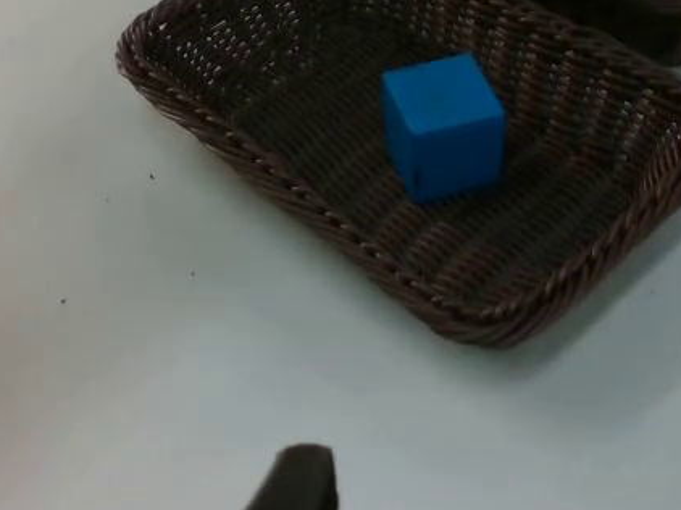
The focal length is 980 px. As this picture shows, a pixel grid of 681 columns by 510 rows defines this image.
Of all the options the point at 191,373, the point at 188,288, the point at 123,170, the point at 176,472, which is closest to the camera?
the point at 176,472

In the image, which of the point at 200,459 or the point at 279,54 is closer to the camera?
the point at 200,459

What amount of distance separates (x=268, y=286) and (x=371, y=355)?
0.224 ft

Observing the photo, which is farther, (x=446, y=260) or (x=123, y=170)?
(x=123, y=170)

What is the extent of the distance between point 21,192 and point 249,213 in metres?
0.129

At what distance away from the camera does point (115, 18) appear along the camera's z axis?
2.144 feet

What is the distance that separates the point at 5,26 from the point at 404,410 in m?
0.391

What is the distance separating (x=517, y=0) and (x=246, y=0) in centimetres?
15.6

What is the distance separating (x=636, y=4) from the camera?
0.531 meters

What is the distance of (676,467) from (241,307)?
0.216m

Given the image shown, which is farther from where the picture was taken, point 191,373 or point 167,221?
point 167,221

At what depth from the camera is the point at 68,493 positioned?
0.432 m

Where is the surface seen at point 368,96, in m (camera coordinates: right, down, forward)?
(0.016, -0.092, 0.567)

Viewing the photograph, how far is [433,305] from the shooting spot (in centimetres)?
41.1

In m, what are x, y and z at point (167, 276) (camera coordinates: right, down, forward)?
(-0.089, 0.011, 0.508)

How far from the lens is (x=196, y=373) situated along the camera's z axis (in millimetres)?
468

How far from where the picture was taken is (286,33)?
1.951ft

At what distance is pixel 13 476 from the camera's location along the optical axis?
0.439 m

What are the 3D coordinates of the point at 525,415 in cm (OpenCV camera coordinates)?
(8.3, 7.2, 44.1)

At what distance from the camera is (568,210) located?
1.643 feet

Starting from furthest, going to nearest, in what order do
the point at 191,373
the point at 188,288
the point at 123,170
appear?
the point at 123,170
the point at 188,288
the point at 191,373

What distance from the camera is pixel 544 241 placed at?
488mm

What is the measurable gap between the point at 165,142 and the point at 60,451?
20.0 cm
